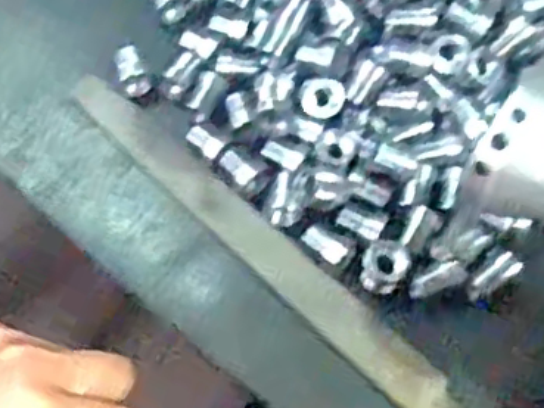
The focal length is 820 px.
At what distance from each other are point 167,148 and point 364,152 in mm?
107

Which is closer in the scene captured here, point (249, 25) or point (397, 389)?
point (397, 389)

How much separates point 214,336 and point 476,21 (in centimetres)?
20.7

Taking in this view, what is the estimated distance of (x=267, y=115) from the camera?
0.426 meters

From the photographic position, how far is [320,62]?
16.95 inches

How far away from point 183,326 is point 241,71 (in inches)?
5.55

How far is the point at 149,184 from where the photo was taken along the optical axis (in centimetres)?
43.8

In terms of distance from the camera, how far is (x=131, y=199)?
17.15 inches

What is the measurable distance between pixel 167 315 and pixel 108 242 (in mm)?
51

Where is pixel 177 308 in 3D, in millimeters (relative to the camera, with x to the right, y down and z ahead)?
(-47, 51, 413)

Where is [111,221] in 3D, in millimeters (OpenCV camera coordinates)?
(-85, 9, 431)

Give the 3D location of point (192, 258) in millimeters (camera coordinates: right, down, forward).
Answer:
(-41, 27, 422)

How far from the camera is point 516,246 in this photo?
0.404 m

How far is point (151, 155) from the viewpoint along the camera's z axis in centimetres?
44.5

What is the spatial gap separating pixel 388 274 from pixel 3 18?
28.0 centimetres

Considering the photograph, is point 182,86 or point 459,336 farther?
point 182,86

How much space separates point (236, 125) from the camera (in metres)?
0.430

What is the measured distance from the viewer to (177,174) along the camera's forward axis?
43.9cm

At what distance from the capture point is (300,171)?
41.7cm
